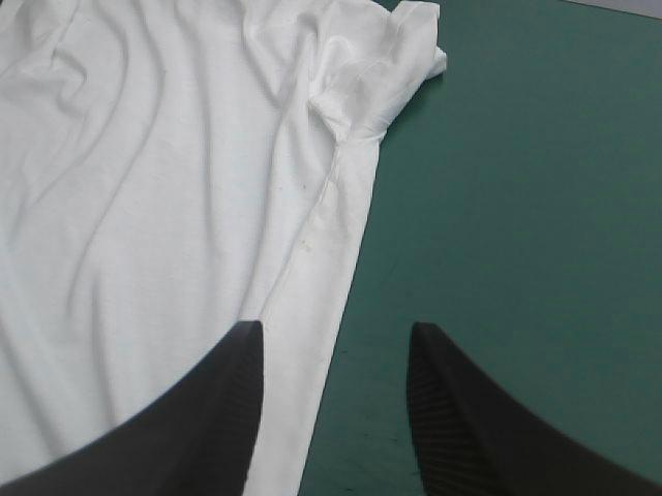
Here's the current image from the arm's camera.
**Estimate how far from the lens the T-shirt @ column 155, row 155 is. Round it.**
About 49 cm

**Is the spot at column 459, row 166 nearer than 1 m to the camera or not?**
Yep

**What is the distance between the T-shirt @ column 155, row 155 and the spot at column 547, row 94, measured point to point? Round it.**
About 39 cm

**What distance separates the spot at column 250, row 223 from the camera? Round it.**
About 44 cm

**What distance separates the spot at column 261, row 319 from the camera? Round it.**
About 38 cm

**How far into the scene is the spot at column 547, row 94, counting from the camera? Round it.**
About 52 cm

